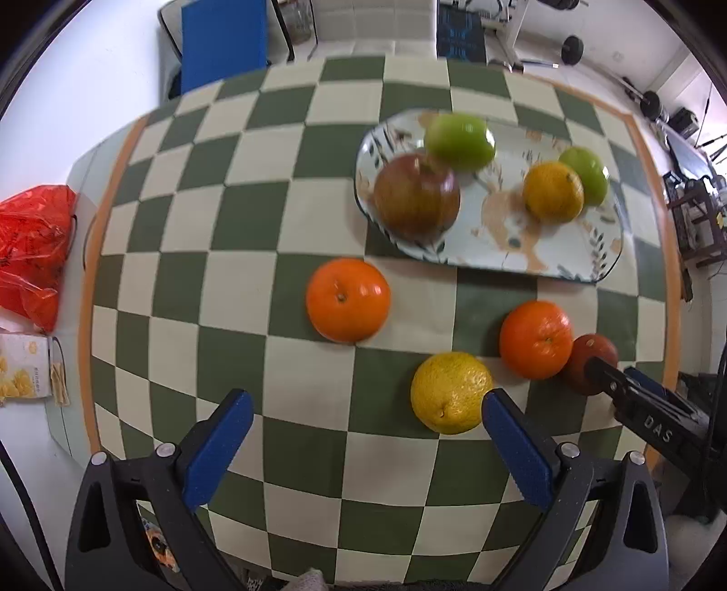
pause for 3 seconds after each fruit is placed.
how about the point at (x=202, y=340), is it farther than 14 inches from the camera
no
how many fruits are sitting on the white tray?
four fruits
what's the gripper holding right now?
nothing
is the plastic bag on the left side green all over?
no, the plastic bag on the left is red.
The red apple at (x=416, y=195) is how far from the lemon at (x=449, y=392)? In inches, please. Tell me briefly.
The distance from the lemon at (x=449, y=392) to the red apple at (x=416, y=195) is 5.0 inches.
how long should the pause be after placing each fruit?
the pause should be 3 seconds.
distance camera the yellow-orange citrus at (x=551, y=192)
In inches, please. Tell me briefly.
In this image, the depth of the yellow-orange citrus at (x=551, y=192) is roughly 6.8 inches.
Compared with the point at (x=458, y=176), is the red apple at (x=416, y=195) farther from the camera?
no
